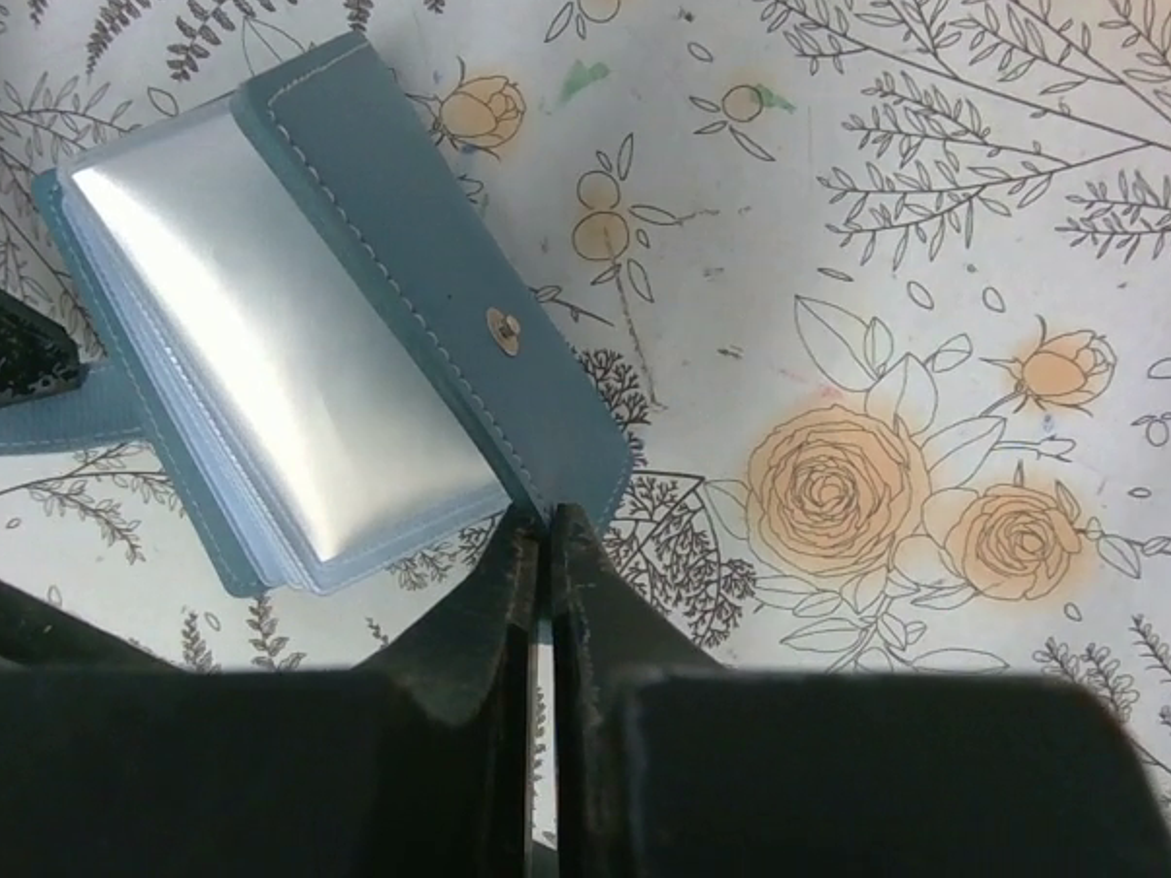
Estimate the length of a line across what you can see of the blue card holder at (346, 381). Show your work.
Real span ≈ 9.8 cm
Edges: (109, 143), (317, 591)
Apparent span = √((317 − 109)² + (591 − 143)²) = 494 px
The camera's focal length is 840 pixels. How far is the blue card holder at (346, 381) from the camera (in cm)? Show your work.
Distance from the camera = focal length × real span ÷ apparent span = 840 × 9.8 ÷ 494 = 16.7 cm
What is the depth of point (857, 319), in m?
0.185
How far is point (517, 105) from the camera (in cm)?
18.9
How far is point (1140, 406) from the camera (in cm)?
18.0
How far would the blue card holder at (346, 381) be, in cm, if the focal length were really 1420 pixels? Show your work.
Distance from the camera = focal length × real span ÷ apparent span = 1420 × 9.8 ÷ 494 = 28.2 cm
